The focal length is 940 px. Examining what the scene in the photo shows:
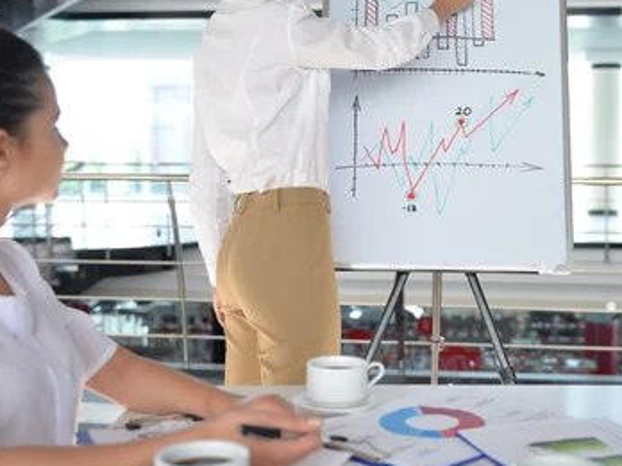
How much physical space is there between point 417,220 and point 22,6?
4.02 m

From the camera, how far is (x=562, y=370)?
16.3 ft

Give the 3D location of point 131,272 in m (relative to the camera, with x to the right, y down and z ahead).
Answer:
(-1.16, 0.25, 6.25)

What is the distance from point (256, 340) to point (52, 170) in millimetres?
768

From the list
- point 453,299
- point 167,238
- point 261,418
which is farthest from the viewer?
point 167,238

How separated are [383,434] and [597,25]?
18.8 ft

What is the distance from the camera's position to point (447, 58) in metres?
1.72

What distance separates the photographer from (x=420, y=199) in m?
1.71

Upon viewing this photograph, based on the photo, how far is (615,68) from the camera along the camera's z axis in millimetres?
7983

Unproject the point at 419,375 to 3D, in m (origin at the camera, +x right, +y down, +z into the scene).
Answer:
(0.35, 0.46, 3.02)

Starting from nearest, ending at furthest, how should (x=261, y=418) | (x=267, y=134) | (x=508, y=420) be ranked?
(x=261, y=418), (x=508, y=420), (x=267, y=134)

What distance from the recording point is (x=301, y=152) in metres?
1.53

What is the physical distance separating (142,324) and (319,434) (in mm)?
5467

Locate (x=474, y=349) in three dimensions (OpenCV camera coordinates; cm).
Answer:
(88, 63, 506)

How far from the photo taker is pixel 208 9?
18.3 ft

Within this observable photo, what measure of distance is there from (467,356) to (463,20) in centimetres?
317

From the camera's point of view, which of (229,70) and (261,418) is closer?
(261,418)

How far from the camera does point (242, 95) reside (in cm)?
152

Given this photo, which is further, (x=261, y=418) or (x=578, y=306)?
(x=578, y=306)

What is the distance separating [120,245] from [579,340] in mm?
3050

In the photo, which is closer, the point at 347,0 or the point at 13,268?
the point at 13,268

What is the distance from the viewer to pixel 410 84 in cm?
172

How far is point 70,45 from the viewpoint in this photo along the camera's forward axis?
7.57 m
